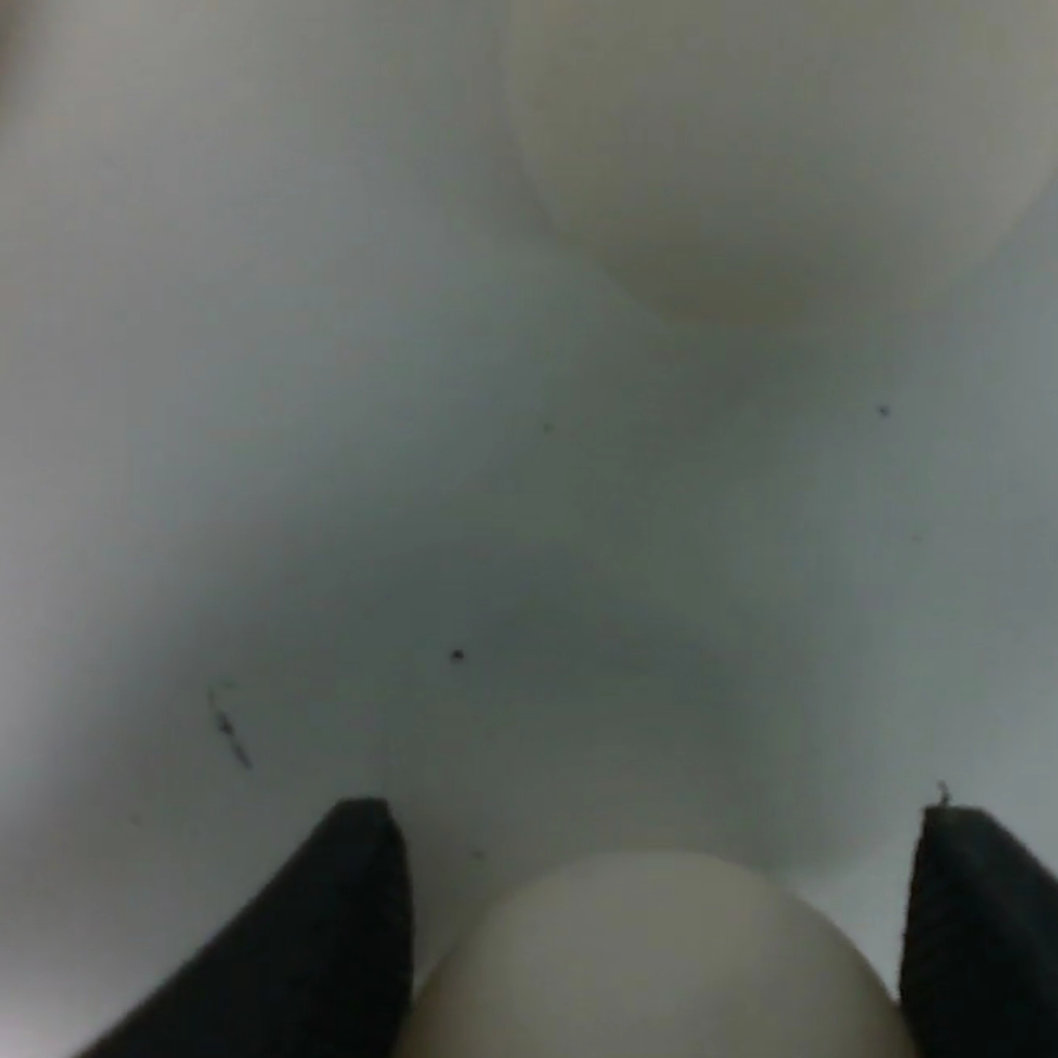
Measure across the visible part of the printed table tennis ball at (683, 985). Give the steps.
True size ≈ 3.2 cm
Edges: (427, 985), (881, 985)
Apparent size = 881 − 427 = 454 px
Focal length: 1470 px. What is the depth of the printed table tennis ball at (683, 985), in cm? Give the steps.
Depth = focal length × true size / apparent size = 1470 × 3.2 / 454 = 10.4 cm
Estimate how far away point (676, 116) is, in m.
0.12
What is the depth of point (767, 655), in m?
0.13
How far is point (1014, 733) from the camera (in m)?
0.14
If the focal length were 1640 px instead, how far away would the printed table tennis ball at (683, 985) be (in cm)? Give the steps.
Depth = focal length × true size / apparent size = 1640 × 3.2 / 454 = 11.6 cm
